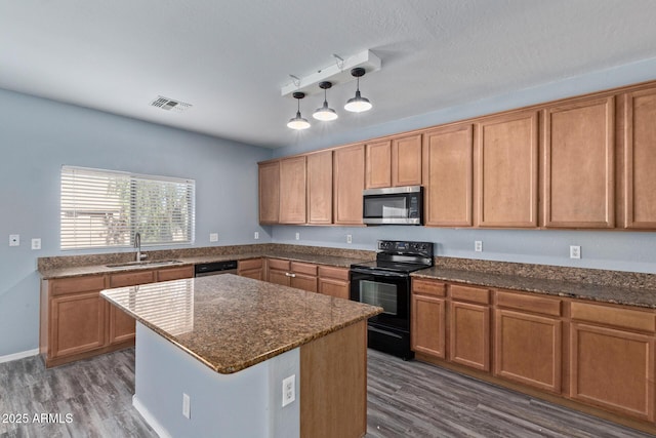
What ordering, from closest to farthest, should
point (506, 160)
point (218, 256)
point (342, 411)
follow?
1. point (342, 411)
2. point (506, 160)
3. point (218, 256)

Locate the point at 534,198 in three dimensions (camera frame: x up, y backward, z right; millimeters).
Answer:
(179, -2811, 1805)

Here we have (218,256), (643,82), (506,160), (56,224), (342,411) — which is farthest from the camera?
(218,256)

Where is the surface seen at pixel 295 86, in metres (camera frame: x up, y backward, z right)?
(1.20, -2.92, -0.29)

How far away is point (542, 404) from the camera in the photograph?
2555mm

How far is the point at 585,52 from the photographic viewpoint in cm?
241

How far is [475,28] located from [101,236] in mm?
4307

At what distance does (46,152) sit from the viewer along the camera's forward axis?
3430 millimetres

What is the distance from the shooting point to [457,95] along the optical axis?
328 centimetres

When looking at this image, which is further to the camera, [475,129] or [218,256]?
[218,256]

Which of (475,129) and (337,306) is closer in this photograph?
(337,306)

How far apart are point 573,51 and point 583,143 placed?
2.30ft

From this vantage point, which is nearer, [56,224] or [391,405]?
[391,405]

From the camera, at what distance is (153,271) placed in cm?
367

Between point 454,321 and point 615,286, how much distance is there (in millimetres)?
1295

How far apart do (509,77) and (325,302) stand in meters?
2.53

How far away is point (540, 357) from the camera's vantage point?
257 centimetres

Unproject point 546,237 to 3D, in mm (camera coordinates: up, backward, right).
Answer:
(-172, -2992, 2036)

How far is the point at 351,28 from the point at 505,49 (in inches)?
47.1

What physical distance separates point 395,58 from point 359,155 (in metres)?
1.64

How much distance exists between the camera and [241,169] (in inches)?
209

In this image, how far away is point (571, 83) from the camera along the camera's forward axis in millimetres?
2848

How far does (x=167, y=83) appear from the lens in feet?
9.75
